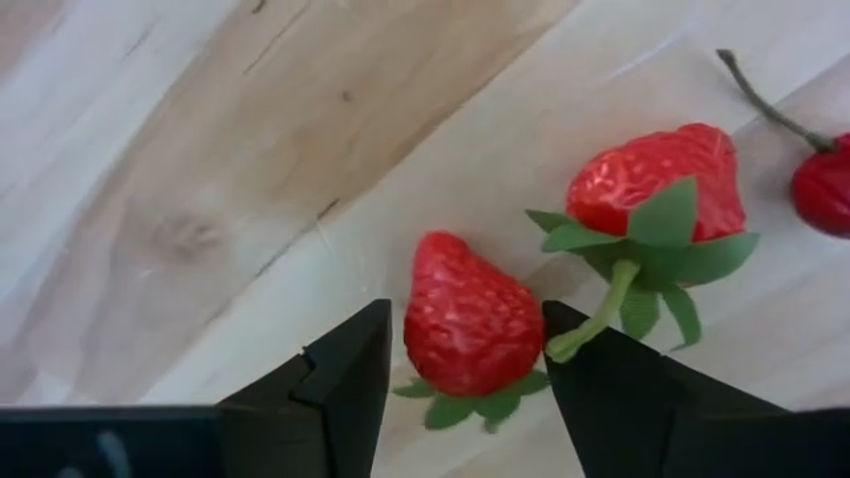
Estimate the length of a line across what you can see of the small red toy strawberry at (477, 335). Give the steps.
Physical size ≈ 2.9 cm
Endpoints: (405, 325), (542, 345)
Apparent size = √((542 − 405)² + (345 − 325)²) = 138 px
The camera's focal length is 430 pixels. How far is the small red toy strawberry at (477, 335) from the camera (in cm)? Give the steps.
Depth = focal length × physical size ÷ apparent size = 430 × 2.9 ÷ 138 = 9.0 cm
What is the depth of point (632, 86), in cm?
9.0
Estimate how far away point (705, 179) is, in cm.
7.5
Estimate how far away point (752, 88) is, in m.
0.09
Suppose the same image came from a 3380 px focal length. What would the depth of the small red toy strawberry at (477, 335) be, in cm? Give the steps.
Depth = focal length × physical size ÷ apparent size = 3380 × 2.9 ÷ 138 = 71.0 cm
